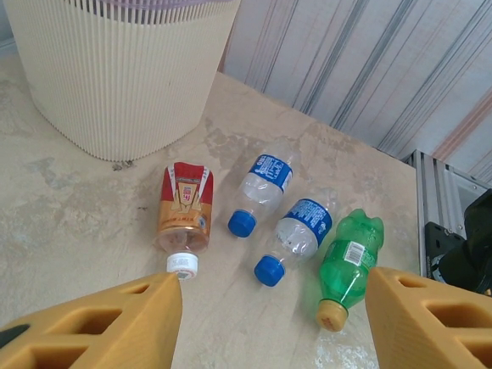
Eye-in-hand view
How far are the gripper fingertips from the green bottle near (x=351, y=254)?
Estimated at 30.5 centimetres.
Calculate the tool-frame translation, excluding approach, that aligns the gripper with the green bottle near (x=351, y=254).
Go 9.3 centimetres right and 18.6 centimetres down.
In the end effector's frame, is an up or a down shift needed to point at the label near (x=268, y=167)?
Move the gripper down.
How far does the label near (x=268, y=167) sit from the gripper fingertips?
34.7 centimetres from the fingertips.
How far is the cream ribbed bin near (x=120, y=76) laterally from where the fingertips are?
About 15.2 centimetres left, I think.
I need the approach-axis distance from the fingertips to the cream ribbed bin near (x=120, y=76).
Roughly 26.6 centimetres ahead of the tips.
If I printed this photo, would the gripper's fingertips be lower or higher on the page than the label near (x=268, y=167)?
The gripper's fingertips are lower in the photo.
